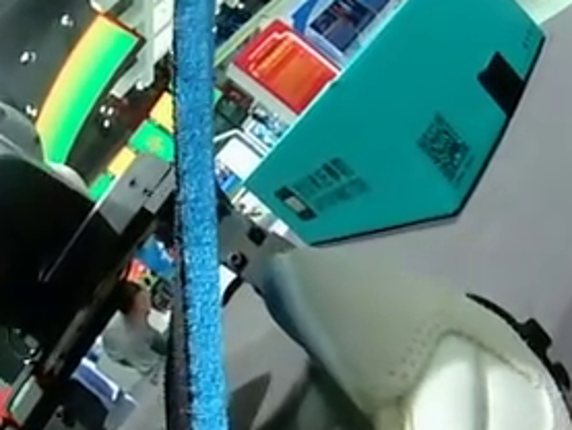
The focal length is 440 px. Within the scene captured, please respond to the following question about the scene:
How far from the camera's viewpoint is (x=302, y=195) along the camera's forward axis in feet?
1.738

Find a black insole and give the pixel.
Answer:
(197,236)

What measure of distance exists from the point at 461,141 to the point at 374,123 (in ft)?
0.266

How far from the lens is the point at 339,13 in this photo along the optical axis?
7.643 metres

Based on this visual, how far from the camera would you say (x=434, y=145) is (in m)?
0.339

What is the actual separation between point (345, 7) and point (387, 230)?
825.1cm

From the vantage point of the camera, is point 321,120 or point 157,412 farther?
point 157,412

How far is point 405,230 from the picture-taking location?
16.16 inches

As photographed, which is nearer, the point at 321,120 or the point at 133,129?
the point at 321,120

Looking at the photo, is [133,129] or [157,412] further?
[133,129]

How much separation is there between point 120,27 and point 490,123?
7.684 meters

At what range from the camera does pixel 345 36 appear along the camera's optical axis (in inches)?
300.44

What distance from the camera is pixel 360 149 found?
1.219ft

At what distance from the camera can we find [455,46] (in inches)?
14.34

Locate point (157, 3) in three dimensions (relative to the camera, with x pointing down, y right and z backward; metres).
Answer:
(-4.009, -2.081, -7.230)

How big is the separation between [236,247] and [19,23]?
727.3cm

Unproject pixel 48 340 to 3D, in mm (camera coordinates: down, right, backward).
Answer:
(51, -98, -157)

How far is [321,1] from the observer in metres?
7.678
